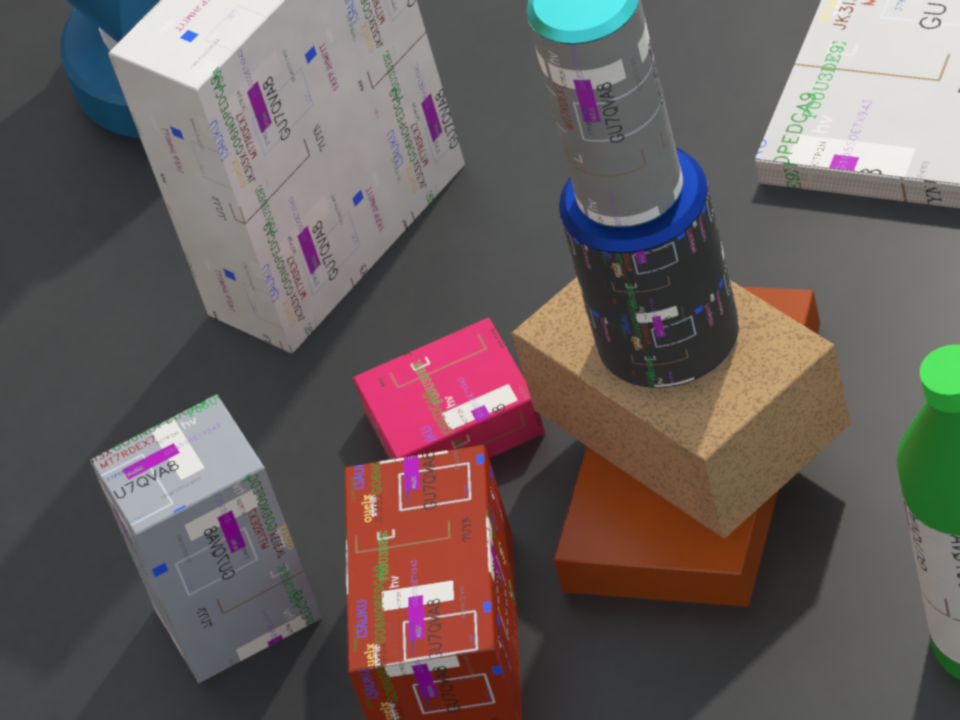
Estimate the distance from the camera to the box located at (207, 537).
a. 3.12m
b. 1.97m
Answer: b. 1.97m
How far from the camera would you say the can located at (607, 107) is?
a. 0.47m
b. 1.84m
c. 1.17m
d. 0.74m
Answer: b. 1.84m
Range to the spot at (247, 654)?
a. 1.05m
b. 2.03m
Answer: b. 2.03m
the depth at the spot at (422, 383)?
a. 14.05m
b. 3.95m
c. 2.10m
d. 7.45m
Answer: c. 2.10m
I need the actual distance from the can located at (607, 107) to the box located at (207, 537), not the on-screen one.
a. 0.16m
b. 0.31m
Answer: b. 0.31m
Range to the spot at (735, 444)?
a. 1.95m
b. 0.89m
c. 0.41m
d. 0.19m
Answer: a. 1.95m
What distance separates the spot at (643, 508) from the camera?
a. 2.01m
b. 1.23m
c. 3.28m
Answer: a. 2.01m
